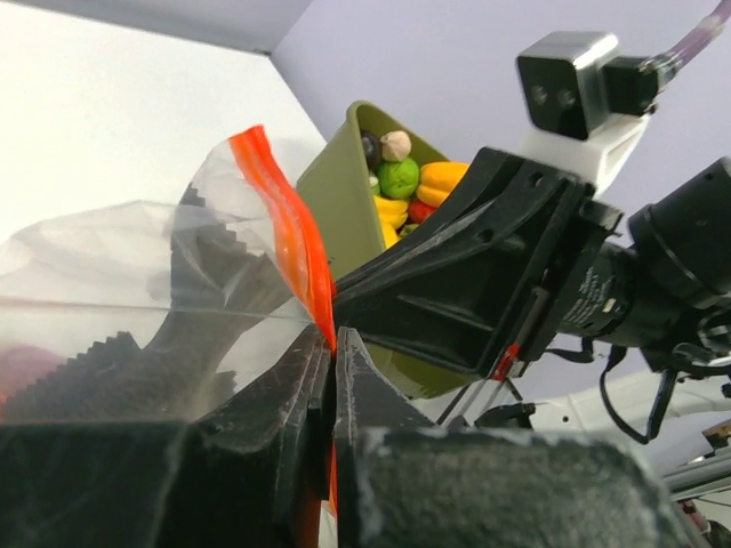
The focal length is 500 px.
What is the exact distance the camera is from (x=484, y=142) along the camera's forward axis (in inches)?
33.02

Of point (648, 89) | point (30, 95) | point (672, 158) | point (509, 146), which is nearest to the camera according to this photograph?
point (648, 89)

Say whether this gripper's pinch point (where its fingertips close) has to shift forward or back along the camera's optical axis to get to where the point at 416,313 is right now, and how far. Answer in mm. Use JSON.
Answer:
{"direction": "forward", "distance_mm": 73}

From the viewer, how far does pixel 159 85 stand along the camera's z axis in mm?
659

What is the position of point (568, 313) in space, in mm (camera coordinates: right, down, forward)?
(96, 19, 237)

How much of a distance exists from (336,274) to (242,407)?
0.477 meters

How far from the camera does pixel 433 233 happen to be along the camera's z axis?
0.230 metres

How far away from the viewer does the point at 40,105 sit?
505 mm

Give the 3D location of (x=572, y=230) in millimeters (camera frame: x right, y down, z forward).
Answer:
(91, -19, 219)

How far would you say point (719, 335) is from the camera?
11.16 inches

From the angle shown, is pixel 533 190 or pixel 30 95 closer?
pixel 533 190

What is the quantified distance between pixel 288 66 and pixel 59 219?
63.4cm

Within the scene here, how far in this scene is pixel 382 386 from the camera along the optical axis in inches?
3.77

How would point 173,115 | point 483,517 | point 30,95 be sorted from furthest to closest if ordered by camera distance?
1. point 173,115
2. point 30,95
3. point 483,517

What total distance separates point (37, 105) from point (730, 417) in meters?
1.083

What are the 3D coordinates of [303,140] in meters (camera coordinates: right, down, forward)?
(-0.108, -0.230, 0.858)

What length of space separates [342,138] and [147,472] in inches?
24.74

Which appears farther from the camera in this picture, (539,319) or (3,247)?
(3,247)

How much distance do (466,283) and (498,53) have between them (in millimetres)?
687

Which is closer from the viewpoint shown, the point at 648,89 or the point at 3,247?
the point at 648,89

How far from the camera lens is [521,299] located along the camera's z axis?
0.220 metres

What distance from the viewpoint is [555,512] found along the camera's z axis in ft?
0.100

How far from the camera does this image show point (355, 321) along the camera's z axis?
21.4cm

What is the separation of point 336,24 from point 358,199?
1.627 ft

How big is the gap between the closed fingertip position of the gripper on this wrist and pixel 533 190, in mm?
115

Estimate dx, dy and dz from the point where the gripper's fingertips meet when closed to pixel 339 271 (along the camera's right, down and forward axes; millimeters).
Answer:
(-20, -21, 407)

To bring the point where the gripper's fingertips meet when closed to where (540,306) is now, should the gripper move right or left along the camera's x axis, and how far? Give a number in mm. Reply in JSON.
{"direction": "right", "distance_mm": 87}
